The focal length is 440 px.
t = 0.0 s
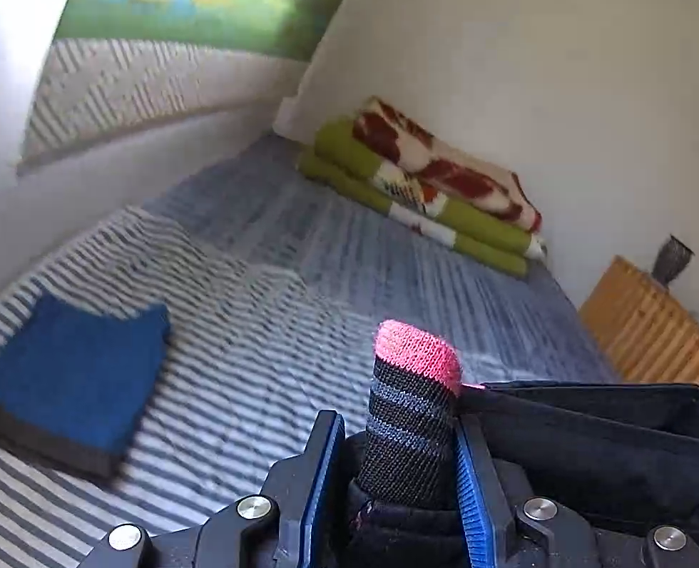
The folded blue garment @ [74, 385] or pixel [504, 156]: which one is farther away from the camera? pixel [504, 156]
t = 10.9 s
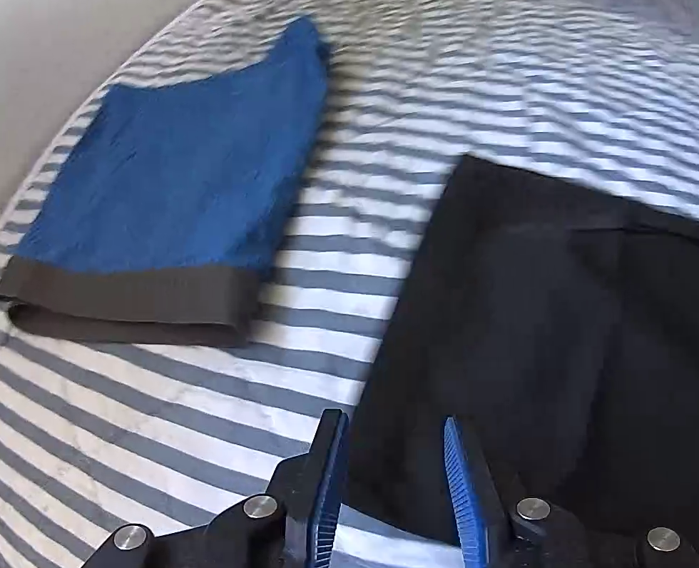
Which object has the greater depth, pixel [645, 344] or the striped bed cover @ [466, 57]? the striped bed cover @ [466, 57]
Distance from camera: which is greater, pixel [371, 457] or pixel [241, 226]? pixel [241, 226]
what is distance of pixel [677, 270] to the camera 206 millimetres
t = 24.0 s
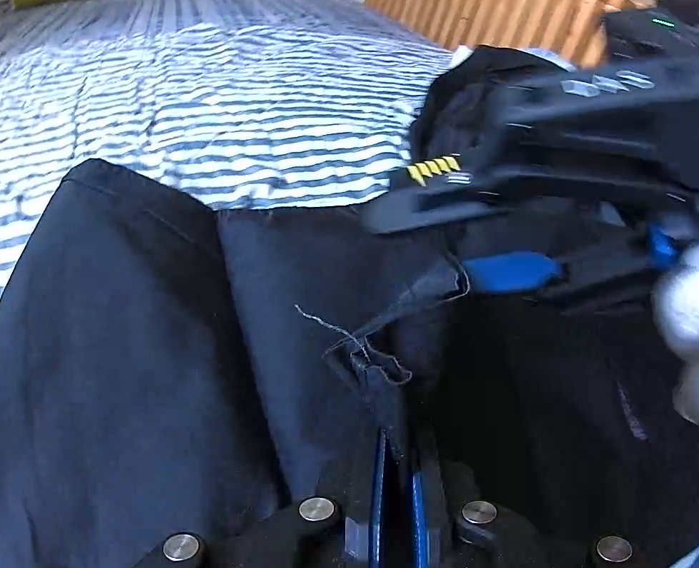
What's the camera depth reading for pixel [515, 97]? 94 millimetres
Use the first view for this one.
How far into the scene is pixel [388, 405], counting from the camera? 98 millimetres
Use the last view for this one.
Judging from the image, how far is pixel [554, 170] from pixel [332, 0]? 1457 millimetres
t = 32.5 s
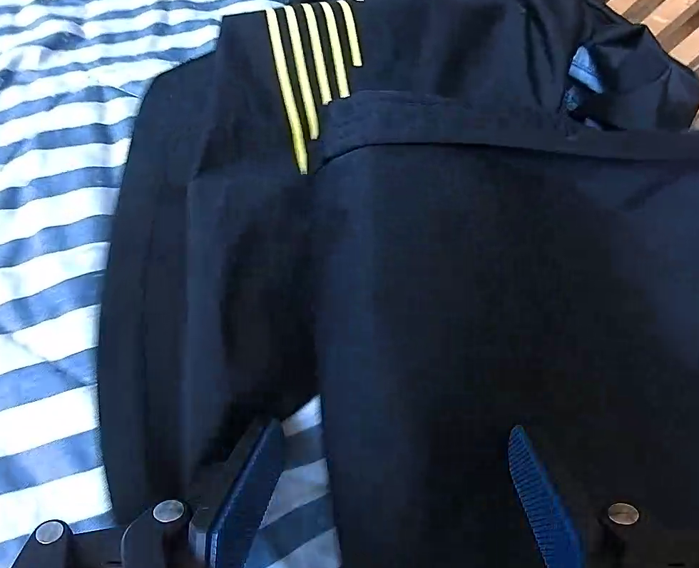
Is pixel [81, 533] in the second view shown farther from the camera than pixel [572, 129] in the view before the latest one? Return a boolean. true
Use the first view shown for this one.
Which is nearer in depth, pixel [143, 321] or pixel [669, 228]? pixel [143, 321]
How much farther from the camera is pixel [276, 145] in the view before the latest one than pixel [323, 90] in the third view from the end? 66 millimetres
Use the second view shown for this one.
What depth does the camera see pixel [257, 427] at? 184 millimetres
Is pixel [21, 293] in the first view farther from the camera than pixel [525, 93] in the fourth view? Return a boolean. true
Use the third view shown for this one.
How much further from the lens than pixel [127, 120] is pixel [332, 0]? 873 millimetres
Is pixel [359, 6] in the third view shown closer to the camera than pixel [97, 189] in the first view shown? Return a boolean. false
